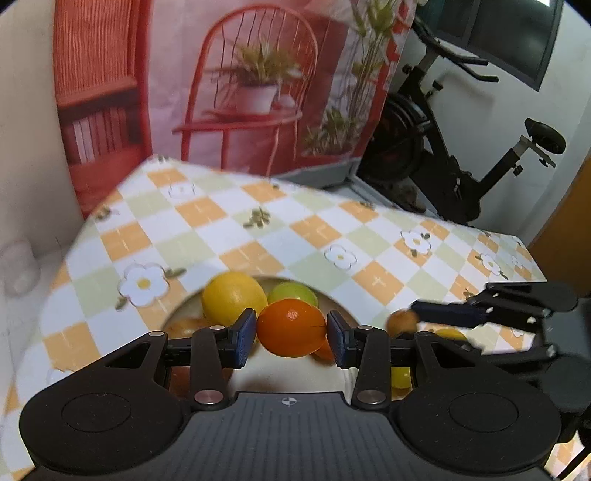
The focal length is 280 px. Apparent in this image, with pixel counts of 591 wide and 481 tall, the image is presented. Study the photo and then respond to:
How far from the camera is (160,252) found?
11.61 inches

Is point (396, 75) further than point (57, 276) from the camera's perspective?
Yes

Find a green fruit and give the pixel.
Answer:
[294, 292]

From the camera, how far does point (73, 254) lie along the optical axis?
0.852ft

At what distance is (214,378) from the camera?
6.9 centimetres

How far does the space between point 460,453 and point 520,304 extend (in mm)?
178

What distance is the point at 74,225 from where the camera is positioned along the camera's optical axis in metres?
0.787

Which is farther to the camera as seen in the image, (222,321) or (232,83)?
(232,83)

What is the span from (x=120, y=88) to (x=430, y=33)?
4.422 feet

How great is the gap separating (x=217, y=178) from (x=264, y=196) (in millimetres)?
84

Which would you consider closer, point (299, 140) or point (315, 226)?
point (315, 226)

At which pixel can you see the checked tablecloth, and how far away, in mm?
(296, 221), 387 mm

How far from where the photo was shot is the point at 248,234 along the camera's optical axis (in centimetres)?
34.7

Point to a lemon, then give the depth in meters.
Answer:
(231,298), 0.211 meters

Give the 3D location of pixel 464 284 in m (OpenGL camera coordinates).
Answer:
(0.275, -0.053, -0.370)

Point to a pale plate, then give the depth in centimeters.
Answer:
(344,377), 23.2 centimeters

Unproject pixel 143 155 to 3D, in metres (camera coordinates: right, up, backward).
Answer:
(-0.360, 0.233, -0.584)

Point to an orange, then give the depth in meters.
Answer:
(292,328), 0.148 meters

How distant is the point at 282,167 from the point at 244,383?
88.6 centimetres

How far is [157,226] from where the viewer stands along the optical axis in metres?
0.322

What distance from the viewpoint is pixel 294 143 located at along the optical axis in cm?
94.8

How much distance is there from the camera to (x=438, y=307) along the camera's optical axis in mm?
179
